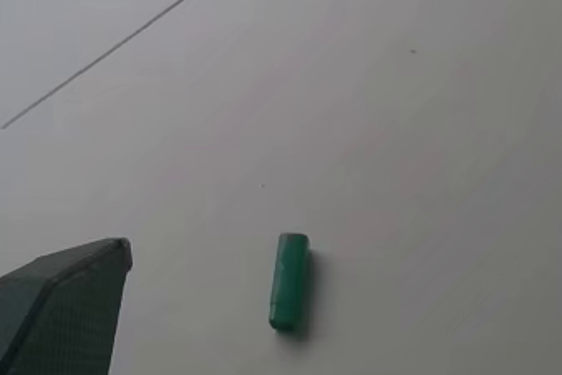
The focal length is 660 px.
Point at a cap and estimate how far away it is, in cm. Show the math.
Position in the image: (287, 281)
Edges: (284, 332), (296, 233)
Apparent span = sqrt((296 - 284)^2 + (332 - 233)^2) = 100 px
Real span: about 3.2 cm
Depth = focal length * real span / apparent span = 660 * 3.2 / 100 = 21.1 cm
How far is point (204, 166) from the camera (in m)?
0.243
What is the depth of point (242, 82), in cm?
26.3
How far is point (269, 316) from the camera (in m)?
0.203
